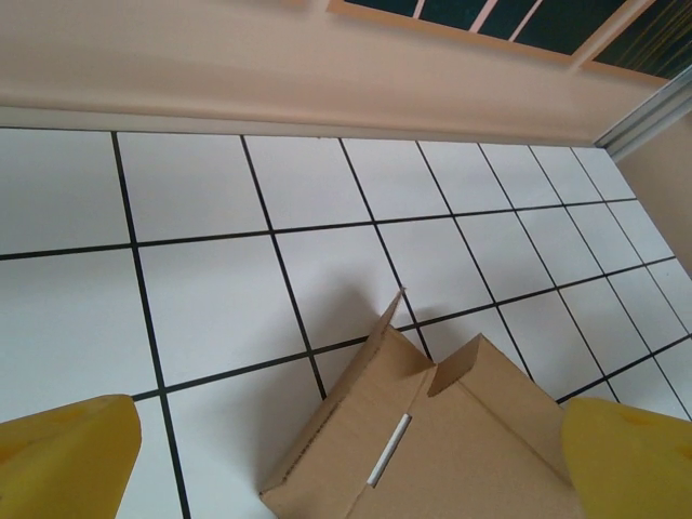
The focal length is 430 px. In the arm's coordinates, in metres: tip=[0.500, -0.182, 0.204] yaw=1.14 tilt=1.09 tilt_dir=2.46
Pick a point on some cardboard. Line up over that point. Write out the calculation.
Cardboard: pixel (477, 453)
Spot straight below the gripper: (202, 487)
Offset right in the picture ≈ 0.200 m
Offset up in the picture ≈ 0.030 m
Picture right, in the arm's axes = (cos(yaw), sin(yaw)) = (cos(1.14), sin(1.14)) = (0.418, 0.909)
Picture up, in the arm's axes = (-sin(yaw), cos(yaw)) = (-0.909, 0.418)
Move = offset right × picture right + offset up × picture up = 0.200 × (0.418, 0.909) + 0.030 × (-0.909, 0.418) = (0.056, 0.194) m
Goal = tip + move = (0.500, -0.182) + (0.056, 0.194) = (0.556, 0.012) m
Length of the move = √(0.056² + 0.194²) = 0.202 m
Lined up to begin with (within 0.02 m)? 0.202 ≥ 0.02, so no
